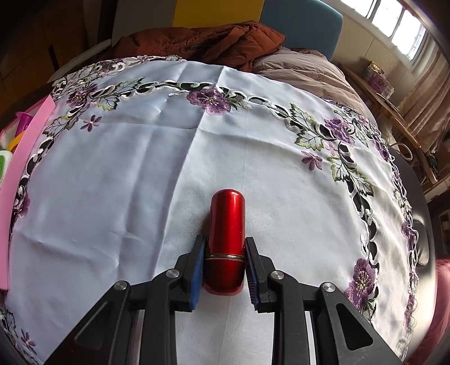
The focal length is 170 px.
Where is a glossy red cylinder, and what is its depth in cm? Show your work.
Location: (227, 216)
Edges: (207, 241), (244, 243)
Apparent size = √((244 - 207)² + (243 - 241)²) = 37 px
Physical size ≈ 2.4 cm
Distance from the camera = focal length · physical size / apparent size = 170 · 2.4 / 37 = 11.0 cm
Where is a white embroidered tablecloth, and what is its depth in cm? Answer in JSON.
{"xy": [112, 196], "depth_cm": 12.2}
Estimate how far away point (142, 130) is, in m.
0.156
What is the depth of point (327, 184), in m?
0.166
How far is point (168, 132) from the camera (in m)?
0.161
